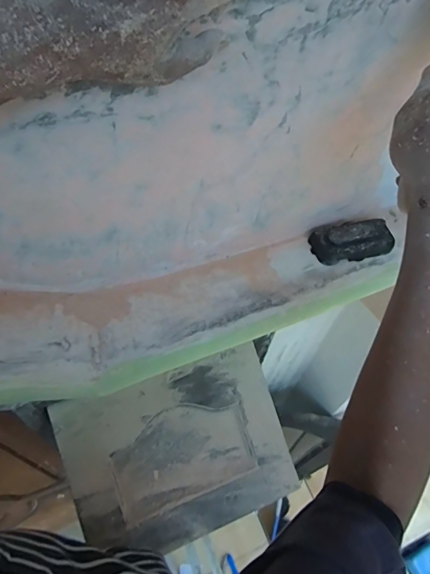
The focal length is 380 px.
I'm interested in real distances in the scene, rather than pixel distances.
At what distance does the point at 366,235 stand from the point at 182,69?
33.1 cm

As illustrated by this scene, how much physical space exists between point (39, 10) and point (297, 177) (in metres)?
0.294

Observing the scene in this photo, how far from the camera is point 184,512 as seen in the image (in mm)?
653

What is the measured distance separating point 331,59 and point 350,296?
266mm

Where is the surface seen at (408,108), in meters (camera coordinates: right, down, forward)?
(0.135, -0.125, 0.269)

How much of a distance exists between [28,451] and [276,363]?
694mm

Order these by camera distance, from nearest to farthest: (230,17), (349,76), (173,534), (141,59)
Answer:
(141,59) → (230,17) → (349,76) → (173,534)

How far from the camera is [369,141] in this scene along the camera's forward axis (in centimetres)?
41.9

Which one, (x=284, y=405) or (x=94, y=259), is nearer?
(x=94, y=259)

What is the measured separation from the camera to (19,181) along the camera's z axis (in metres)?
0.293

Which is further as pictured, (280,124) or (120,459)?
(120,459)

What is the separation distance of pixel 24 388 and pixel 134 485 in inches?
15.45

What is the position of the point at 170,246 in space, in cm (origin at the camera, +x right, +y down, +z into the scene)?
(-4.9, -4.4, 42.2)

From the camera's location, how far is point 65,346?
0.381 metres

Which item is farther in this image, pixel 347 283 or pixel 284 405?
pixel 284 405

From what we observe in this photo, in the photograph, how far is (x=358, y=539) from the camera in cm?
23.4

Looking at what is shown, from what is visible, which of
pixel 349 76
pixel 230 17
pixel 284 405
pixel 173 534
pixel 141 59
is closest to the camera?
pixel 141 59

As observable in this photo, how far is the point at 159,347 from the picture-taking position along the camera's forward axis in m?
0.414

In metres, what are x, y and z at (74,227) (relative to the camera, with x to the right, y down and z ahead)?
(-0.129, -0.055, 0.351)

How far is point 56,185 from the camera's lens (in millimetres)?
309

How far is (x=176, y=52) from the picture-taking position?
0.762ft

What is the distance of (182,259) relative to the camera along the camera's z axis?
0.449 meters

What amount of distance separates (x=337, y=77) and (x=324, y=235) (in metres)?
0.194
